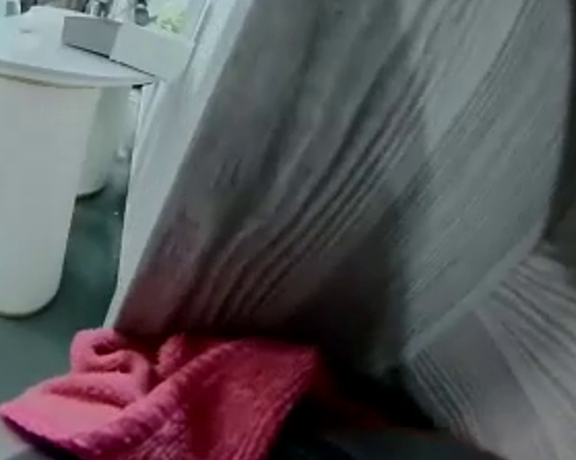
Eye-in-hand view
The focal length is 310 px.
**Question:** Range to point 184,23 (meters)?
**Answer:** Maybe 0.769 meters.

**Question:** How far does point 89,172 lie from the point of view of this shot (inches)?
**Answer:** Roughly 48.5 inches.

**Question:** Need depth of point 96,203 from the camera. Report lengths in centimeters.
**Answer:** 123.1 centimeters or so.

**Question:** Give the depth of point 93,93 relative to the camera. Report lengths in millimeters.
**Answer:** I'd say 484 millimeters.

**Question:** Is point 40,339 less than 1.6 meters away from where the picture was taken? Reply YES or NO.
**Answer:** YES

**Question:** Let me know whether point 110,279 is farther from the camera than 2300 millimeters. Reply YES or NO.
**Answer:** NO

